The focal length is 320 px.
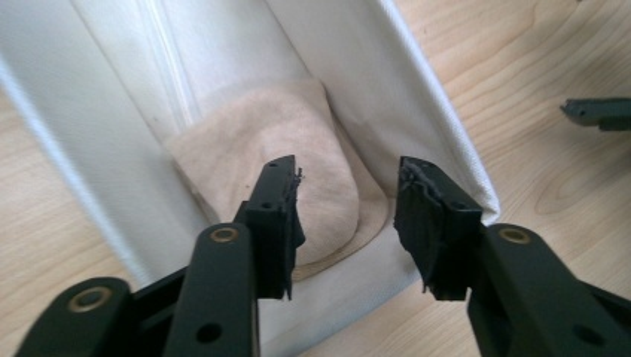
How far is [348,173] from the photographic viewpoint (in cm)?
14.0

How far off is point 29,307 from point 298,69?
0.189 metres

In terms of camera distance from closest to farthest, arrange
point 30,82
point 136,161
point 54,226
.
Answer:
point 30,82 < point 136,161 < point 54,226

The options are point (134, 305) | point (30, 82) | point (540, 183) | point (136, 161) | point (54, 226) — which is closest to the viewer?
point (134, 305)

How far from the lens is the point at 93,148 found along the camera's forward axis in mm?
98

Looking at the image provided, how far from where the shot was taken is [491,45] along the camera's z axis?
0.226m

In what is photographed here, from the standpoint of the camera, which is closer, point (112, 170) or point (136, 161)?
point (112, 170)

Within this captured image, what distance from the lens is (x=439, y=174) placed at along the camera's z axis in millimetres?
98

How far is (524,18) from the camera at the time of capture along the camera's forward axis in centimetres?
23.2

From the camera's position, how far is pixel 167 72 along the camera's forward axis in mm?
177

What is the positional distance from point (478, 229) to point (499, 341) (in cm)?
2.3

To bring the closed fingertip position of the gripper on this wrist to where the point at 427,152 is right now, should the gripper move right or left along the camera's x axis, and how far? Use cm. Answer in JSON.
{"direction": "right", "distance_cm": 2.6}

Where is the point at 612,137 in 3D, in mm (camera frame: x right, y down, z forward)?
(225, -31, 244)

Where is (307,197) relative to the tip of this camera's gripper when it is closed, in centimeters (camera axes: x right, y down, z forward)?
(-1.3, 0.6, 2.6)

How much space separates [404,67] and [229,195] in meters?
0.095

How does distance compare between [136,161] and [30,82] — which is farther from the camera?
[136,161]

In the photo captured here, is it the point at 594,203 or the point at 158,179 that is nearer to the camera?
the point at 158,179

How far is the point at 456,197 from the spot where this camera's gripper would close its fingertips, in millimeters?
41

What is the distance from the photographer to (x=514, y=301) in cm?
5.7

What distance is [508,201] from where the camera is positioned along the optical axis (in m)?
0.223

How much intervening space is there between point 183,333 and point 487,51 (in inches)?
9.91

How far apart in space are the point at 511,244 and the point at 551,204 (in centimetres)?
20.6

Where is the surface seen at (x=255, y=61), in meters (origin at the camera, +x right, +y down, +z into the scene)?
(-0.035, -0.068, 0.187)

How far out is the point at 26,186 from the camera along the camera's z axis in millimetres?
165

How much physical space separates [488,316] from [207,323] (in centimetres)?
5.8

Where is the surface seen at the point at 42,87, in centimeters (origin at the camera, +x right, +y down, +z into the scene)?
(-7.6, -2.6, 9.0)

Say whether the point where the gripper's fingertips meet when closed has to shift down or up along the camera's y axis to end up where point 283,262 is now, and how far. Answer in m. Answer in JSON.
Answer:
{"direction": "down", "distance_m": 0.018}
